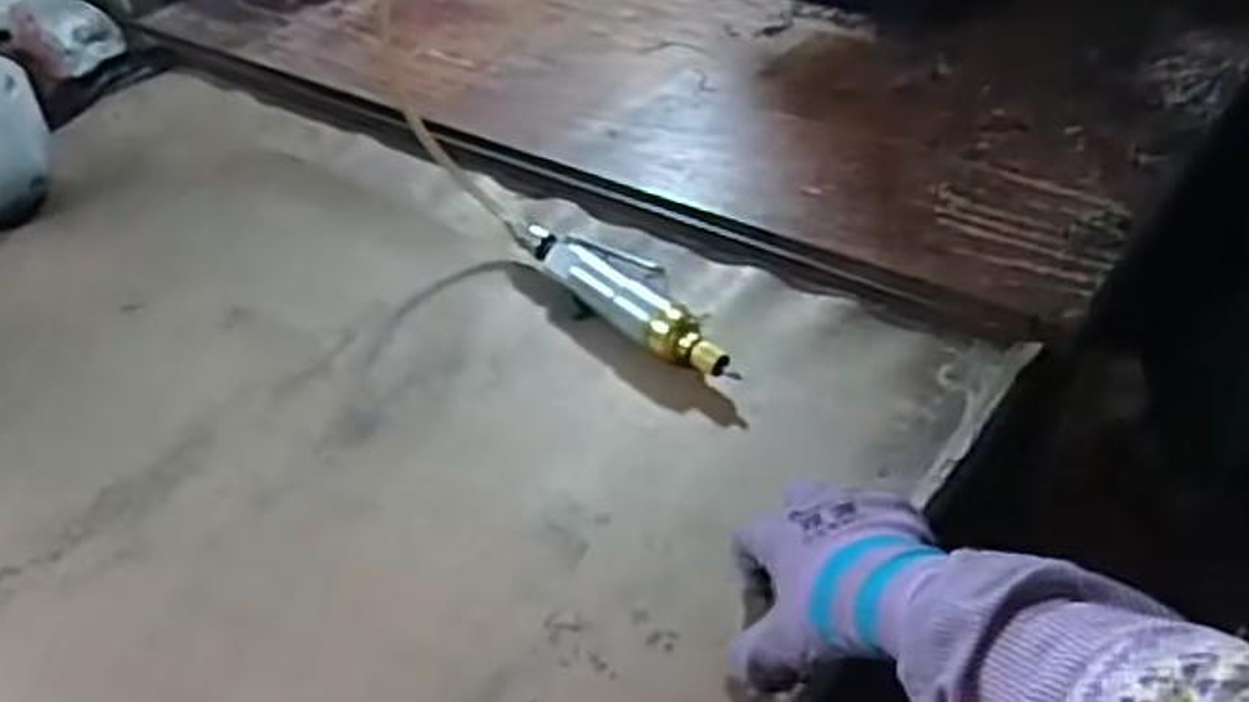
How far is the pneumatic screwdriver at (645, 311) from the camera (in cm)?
81.3
